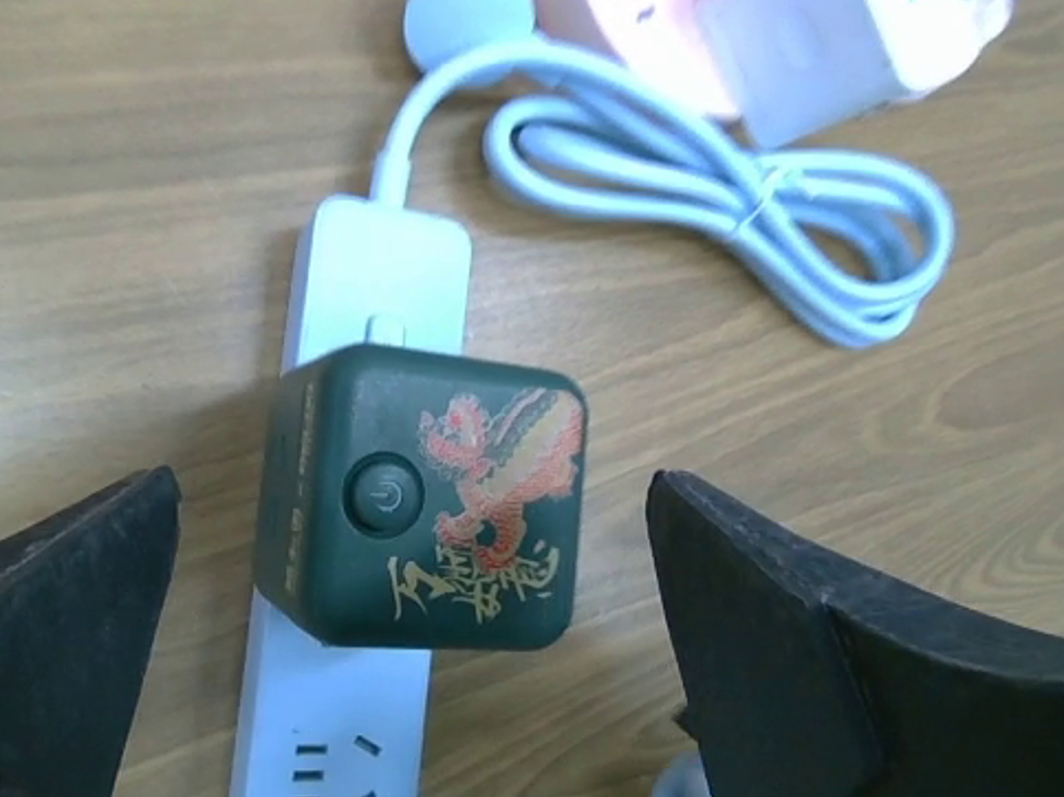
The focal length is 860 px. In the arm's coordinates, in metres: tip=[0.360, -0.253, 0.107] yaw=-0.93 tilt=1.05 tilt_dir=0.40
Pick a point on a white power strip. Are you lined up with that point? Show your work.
White power strip: at (331, 732)
Spot straight below the gripper: (397, 487)
Gap right in the image ≈ 0.005 m (measured parallel to the ground, though from here the point appears left of the landing spot)
Gap up in the image ≈ -0.060 m
Image right, in the arm's axes = (cos(yaw), sin(yaw)) = (cos(-0.93), sin(-0.93)) = (0.598, -0.802)
Image up, in the arm's axes = (-sin(yaw), cos(yaw)) = (0.802, 0.598)
Move = gap right × image right + gap up × image up = 0.005 × (0.598, -0.802) + (-0.060) × (0.802, 0.598) = (-0.045, -0.040) m
Goal = tip + move = (0.360, -0.253) + (-0.045, -0.040) = (0.315, -0.293) m
Distance to move = √((-0.045)² + (-0.040)²) = 0.060 m
Lined up (within 0.02 m)? 0.060 ≥ 0.02, so no
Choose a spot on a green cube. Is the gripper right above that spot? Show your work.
Green cube: at (424, 474)
Spot straight below the gripper: (397, 487)
Gap right in the image ≈ 0.006 m
Gap up in the image ≈ 0.003 m
Image right, in the arm's axes = (cos(yaw), sin(yaw)) = (cos(-0.93), sin(-0.93)) = (0.598, -0.802)
Image up, in the arm's axes = (-sin(yaw), cos(yaw)) = (0.802, 0.598)
Move = gap right × image right + gap up × image up = 0.006 × (0.598, -0.802) + 0.003 × (0.802, 0.598) = (0.006, -0.003) m
Goal = tip + move = (0.360, -0.253) + (0.006, -0.003) = (0.366, -0.256) m
Distance to move = √(0.006² + (-0.003)²) = 0.007 m
Lined up (within 0.02 m)? 0.007 < 0.02, so yes
